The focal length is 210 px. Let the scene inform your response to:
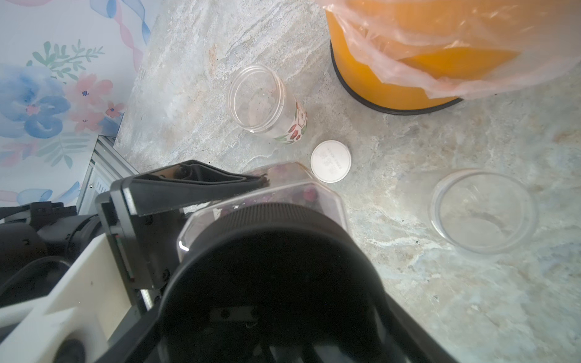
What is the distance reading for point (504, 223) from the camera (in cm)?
28.3

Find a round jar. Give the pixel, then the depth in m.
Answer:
(482, 210), 0.289 m

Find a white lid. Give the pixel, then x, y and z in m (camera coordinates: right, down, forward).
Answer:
[330, 161], at (0.062, -0.030, 0.338)

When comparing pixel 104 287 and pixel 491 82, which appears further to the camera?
pixel 491 82

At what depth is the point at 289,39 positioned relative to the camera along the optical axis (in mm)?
360

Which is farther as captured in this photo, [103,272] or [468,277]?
[468,277]

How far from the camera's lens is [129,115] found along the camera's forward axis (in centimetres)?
48.8

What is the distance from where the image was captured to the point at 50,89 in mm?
415

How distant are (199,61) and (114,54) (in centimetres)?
24.1

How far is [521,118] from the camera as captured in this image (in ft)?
0.904

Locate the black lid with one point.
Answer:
(271, 268)

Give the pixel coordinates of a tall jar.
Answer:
(258, 101)

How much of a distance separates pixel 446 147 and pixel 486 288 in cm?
18.1

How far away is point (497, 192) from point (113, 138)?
83.3cm

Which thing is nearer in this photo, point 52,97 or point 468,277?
point 468,277

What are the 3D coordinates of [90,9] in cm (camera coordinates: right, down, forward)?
(-41.0, -33.0, 40.3)

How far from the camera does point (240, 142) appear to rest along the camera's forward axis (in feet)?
1.291

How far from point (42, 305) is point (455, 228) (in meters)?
0.395

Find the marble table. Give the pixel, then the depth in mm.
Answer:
(477, 316), 294 mm

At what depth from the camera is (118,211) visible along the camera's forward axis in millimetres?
115

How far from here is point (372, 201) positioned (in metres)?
0.328

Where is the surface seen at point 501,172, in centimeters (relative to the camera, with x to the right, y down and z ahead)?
(26.9, -1.1, 28.2)
